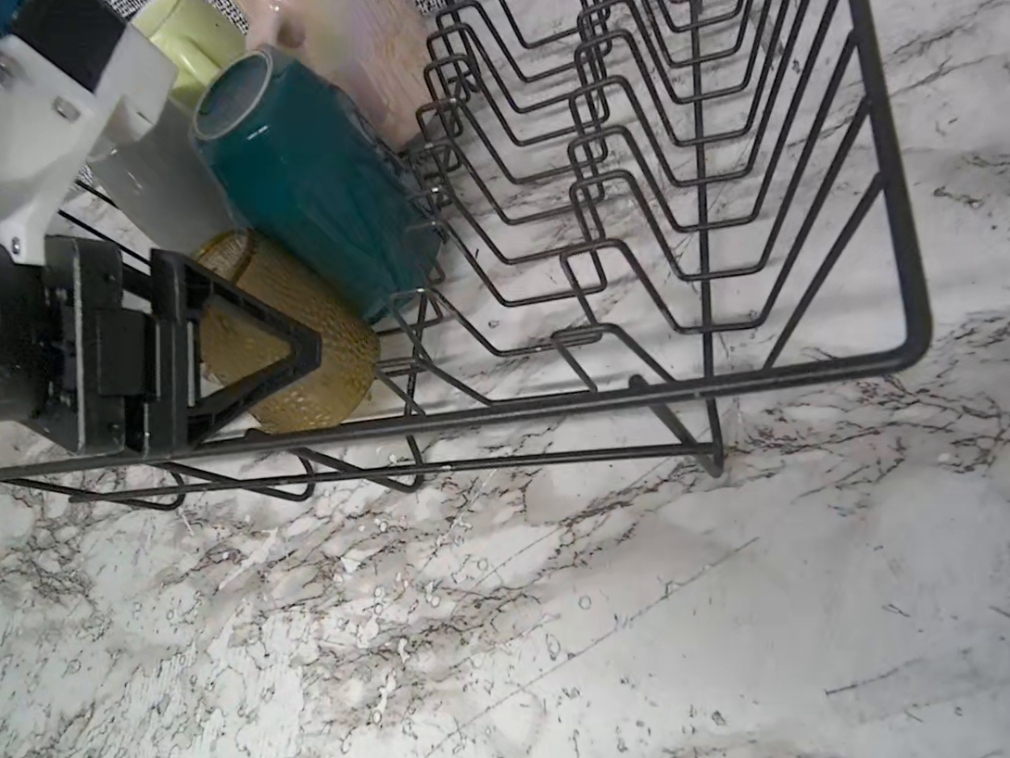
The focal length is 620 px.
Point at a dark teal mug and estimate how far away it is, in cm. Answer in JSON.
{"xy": [316, 183], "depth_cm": 27.0}
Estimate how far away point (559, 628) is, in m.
0.274
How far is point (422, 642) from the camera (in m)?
0.302
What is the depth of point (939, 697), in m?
0.209
